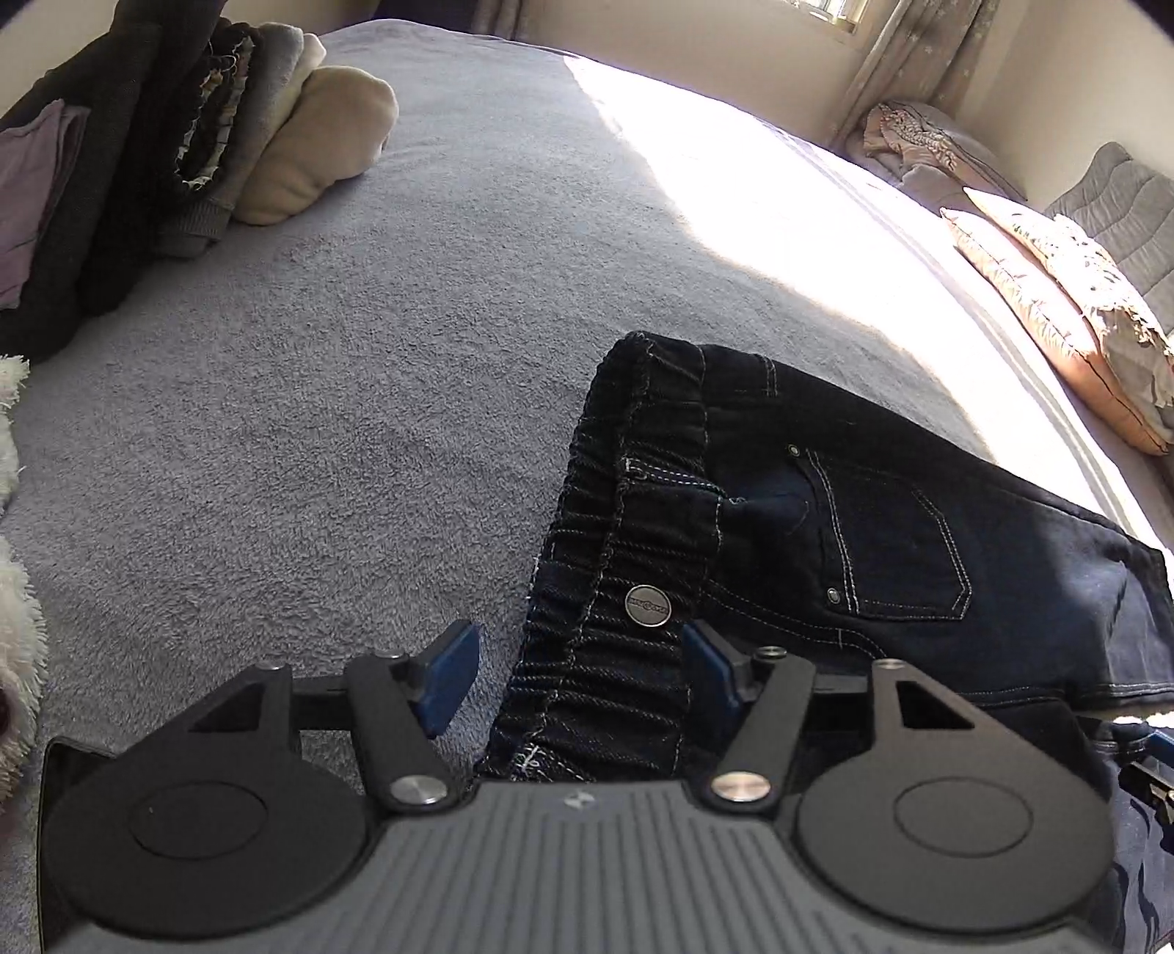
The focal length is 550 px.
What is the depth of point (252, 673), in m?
0.085
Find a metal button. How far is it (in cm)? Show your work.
Location: (646, 604)
Edge pixels: (624, 606), (671, 606)
Span in the image = 671 - 624 = 47 px
Real span ≈ 1.6 cm
Depth = focal length * real span / span in the image = 550 * 1.6 / 47 = 18.7 cm
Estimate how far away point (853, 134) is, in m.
1.675
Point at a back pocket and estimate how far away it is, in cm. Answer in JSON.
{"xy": [890, 551], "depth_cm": 25.4}
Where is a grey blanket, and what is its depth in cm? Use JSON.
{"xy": [303, 452], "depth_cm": 20.5}
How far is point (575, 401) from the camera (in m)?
0.264
